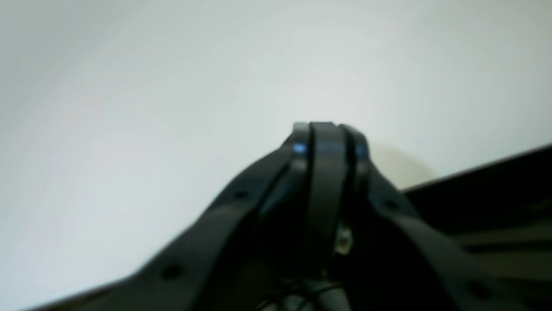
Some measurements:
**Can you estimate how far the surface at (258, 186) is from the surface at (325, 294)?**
About 82.3 centimetres

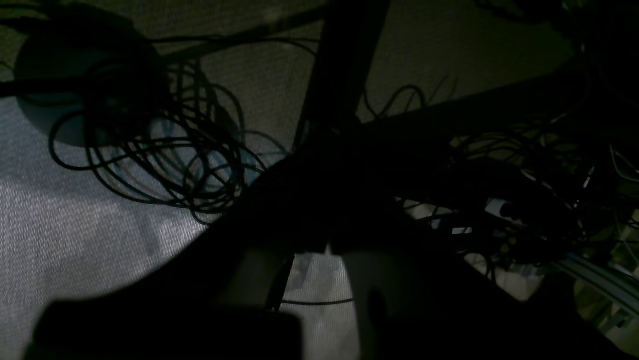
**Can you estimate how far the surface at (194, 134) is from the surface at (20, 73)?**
About 31.9 centimetres

